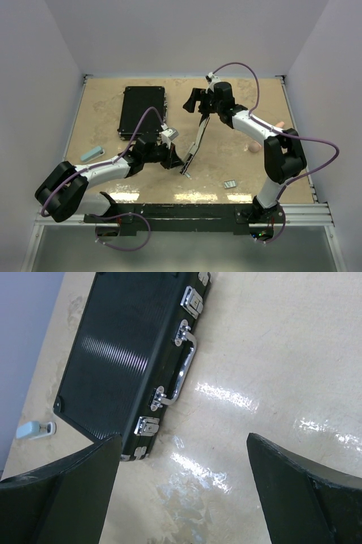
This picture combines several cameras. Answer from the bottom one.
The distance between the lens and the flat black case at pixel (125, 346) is 12.7 inches.
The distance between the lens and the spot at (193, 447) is 12.4 inches.
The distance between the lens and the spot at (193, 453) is 12.4 inches.
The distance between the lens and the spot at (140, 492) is 14.0 inches.
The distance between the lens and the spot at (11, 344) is 21.6 inches.
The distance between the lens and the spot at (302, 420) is 9.8 inches.
